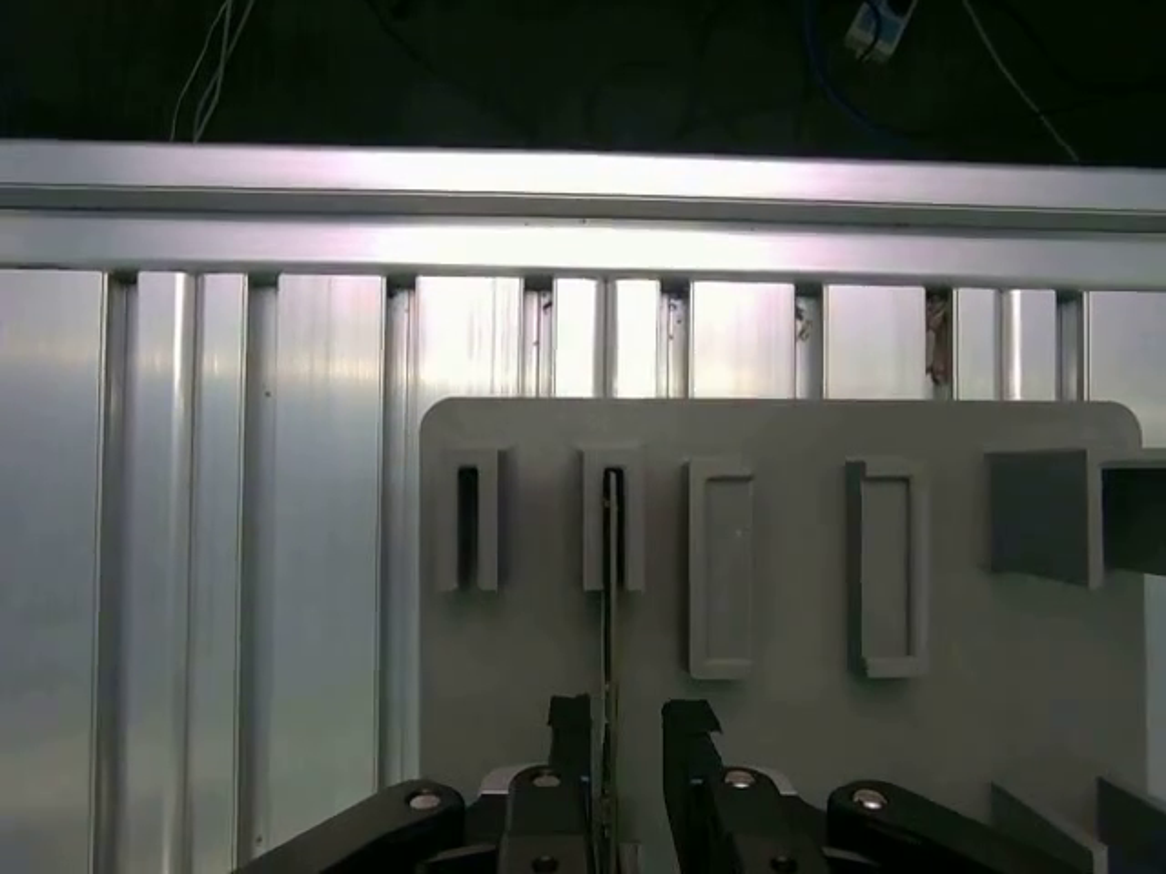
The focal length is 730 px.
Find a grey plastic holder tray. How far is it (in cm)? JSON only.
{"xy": [811, 587], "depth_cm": 20.2}
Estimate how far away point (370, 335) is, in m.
0.21
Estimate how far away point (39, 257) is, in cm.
20.5
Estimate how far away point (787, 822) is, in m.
0.10
